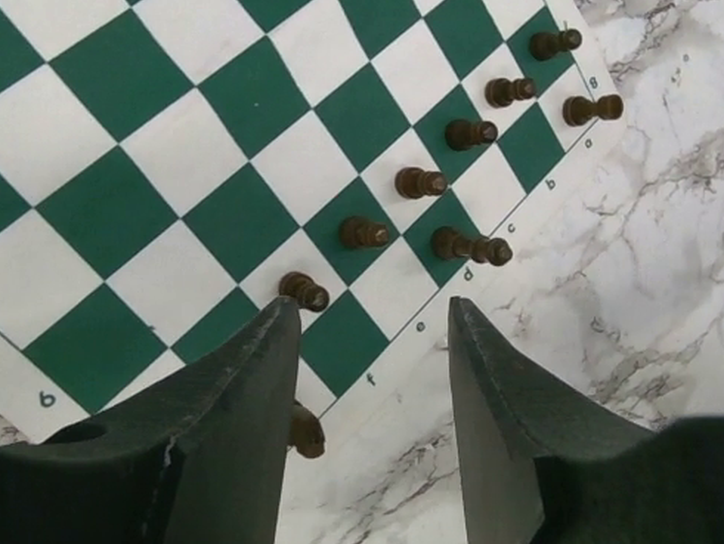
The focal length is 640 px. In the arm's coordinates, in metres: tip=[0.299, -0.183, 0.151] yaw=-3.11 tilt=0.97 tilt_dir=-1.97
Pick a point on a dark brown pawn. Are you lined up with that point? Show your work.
Dark brown pawn: at (299, 280)
Spot straight below the gripper: (213, 267)
Gap right in the image ≈ 0.035 m
Gap up in the image ≈ -0.006 m
Image right, in the arm's axes = (cos(yaw), sin(yaw)) = (cos(-3.11), sin(-3.11)) = (-1.000, -0.032)
Image up, in the arm's axes = (-sin(yaw), cos(yaw)) = (0.032, -1.000)
Move = gap right × image right + gap up × image up = 0.035 × (-1.000, -0.032) + (-0.006) × (0.032, -1.000) = (-0.035, 0.005) m
Goal = tip + move = (0.299, -0.183) + (-0.035, 0.005) = (0.264, -0.178) m
Length of the move = √((-0.035)² + 0.005²) = 0.035 m
Lined up (within 0.02 m)? 0.035 ≥ 0.02, so no
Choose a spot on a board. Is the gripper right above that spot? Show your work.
Board: at (121, 65)
Spot straight below the gripper: (213, 267)
Gap right in the image ≈ -0.035 m
Gap up in the image ≈ 0.078 m
Image right, in the arm's axes = (cos(yaw), sin(yaw)) = (cos(-3.11), sin(-3.11)) = (-1.000, -0.032)
Image up, in the arm's axes = (-sin(yaw), cos(yaw)) = (0.032, -1.000)
Move = gap right × image right + gap up × image up = -0.035 × (-1.000, -0.032) + 0.078 × (0.032, -1.000) = (0.037, -0.077) m
Goal = tip + move = (0.299, -0.183) + (0.037, -0.077) = (0.336, -0.260) m
Length of the move = √(0.037² + (-0.077)²) = 0.085 m
Lined up (within 0.02 m)? 0.085 ≥ 0.02, so no
